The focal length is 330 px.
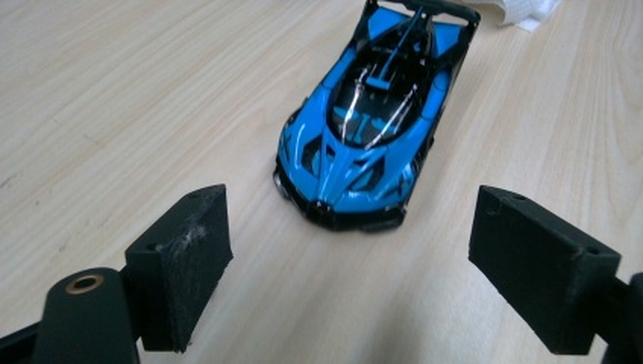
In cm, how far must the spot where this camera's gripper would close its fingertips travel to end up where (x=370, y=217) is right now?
3.4

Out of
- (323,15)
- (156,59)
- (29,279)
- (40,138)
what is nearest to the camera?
(29,279)

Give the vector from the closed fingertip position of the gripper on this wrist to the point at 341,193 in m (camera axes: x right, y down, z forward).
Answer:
(-0.001, -0.003, 0.031)

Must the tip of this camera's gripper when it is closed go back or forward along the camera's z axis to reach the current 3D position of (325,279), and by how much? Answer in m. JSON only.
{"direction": "forward", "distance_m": 0.027}

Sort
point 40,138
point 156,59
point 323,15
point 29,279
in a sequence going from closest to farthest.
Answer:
point 29,279 → point 40,138 → point 156,59 → point 323,15

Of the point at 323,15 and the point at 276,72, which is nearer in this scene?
the point at 276,72

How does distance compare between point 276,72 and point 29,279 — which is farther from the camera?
point 276,72

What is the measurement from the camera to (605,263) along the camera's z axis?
61mm

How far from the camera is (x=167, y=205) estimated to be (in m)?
0.16

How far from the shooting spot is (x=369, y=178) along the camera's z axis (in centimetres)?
14.5

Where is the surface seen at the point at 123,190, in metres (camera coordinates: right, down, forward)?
(-0.102, 0.004, 0.168)

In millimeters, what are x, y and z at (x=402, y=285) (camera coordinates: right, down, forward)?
(34, 44, 139)

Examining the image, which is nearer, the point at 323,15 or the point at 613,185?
the point at 613,185

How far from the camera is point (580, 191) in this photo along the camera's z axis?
16.1cm

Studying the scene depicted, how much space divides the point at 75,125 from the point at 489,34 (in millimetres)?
278

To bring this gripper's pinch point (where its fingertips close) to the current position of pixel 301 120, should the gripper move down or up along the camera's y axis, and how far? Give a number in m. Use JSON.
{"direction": "up", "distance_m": 0.037}

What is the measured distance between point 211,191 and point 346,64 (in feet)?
0.38

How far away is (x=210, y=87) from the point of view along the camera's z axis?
0.685 ft

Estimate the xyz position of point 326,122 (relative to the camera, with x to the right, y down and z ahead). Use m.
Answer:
(0.002, -0.029, 0.157)

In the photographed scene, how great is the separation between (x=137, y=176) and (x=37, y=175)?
56mm

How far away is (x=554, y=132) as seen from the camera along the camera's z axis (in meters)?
0.18

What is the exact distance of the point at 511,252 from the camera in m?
0.08

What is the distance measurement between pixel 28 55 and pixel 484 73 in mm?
315

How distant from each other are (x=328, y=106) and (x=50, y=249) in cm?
14.6

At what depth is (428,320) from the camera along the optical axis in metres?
0.13

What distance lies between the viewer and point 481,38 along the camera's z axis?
0.23 metres

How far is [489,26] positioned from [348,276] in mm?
212
